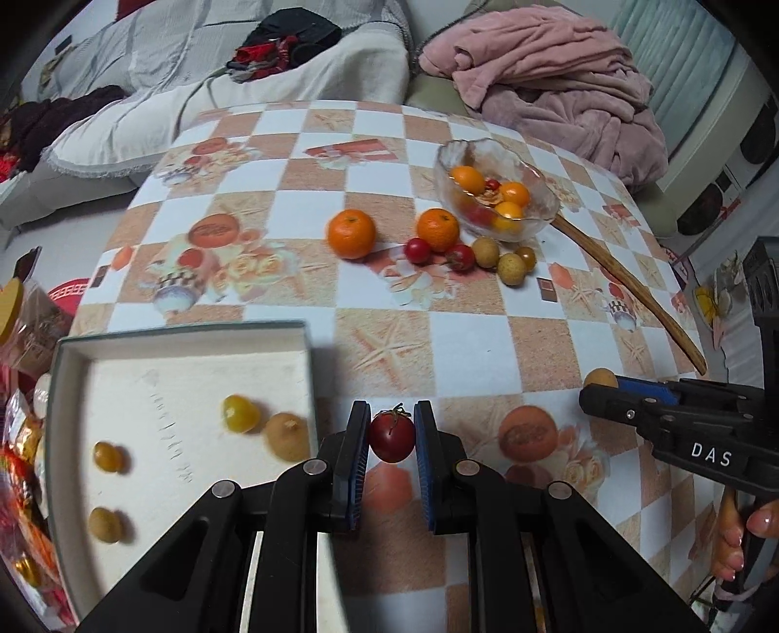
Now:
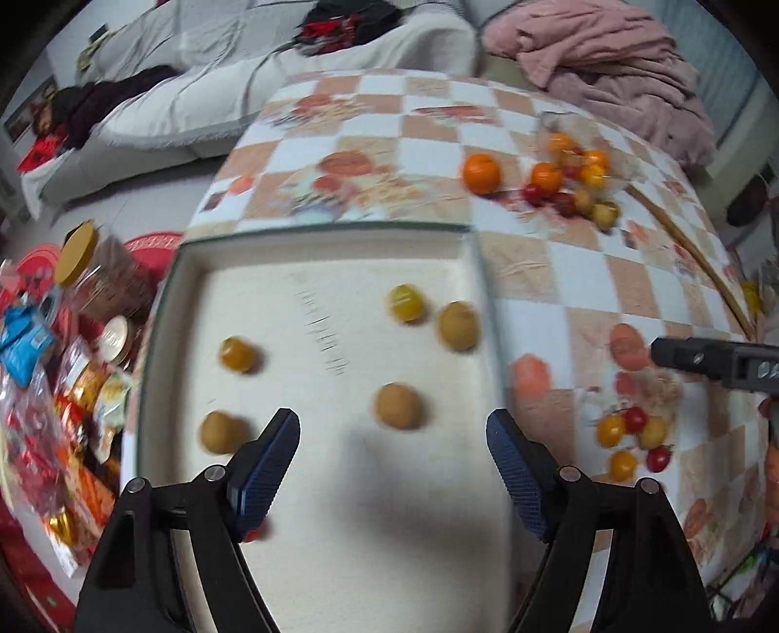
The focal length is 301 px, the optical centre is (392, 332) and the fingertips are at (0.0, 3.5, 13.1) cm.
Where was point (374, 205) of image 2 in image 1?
[229, 285]
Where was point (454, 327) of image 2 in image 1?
[280, 441]
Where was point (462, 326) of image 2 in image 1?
[288, 440]
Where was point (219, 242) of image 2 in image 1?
[87, 340]
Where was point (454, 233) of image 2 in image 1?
[288, 329]
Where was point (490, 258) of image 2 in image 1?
[347, 345]
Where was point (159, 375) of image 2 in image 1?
[58, 469]
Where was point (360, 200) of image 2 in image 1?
[219, 279]
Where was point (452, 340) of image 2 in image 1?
[280, 453]
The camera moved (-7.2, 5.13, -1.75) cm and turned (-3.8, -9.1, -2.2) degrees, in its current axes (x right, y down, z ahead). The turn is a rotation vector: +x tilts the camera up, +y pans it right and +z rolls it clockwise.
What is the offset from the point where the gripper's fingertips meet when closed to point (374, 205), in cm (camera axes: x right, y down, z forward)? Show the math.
Match in image 1: (229, 285)
Lens distortion: too large to triangulate
Depth: about 23.1 cm
Right of the camera: about -1.5 cm
Down from the camera: about -10.5 cm
From the fingertips = (right, down, depth) - fingertips = (-1.5, -10.5, 23.1) - (0.0, 3.5, 13.1) = (-1.5, -14.0, 10.0) cm
Would the fingertips close on that exact spot? no
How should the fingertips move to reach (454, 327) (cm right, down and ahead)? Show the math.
Match in image 1: (280, 441)
Lens distortion: too large to triangulate
Depth: about 16.7 cm
Right of the camera = (x - centre x) * depth / focal length = (454 - 392) * 16.7 / 301 = 3.4 cm
Down from the camera = (y - centre y) * depth / focal length = (327 - 332) * 16.7 / 301 = -0.3 cm
From the fingertips = (right, down, depth) - fingertips = (3.4, -0.3, 16.7) - (0.0, 3.5, 13.1) = (3.4, -3.8, 3.6) cm
Would the fingertips close on that exact spot? no
